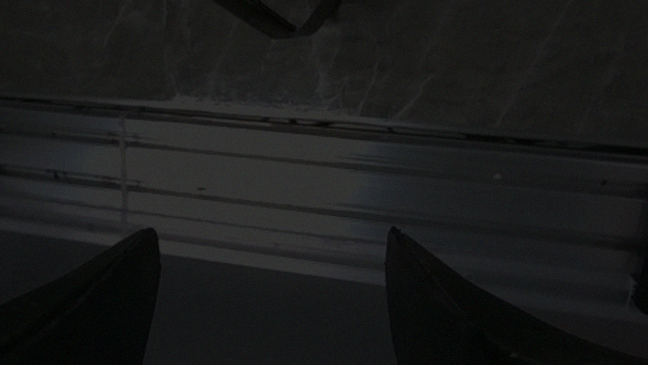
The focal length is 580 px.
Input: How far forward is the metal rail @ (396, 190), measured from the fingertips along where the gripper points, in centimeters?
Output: approximately 12.3 cm
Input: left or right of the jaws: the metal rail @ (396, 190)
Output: right
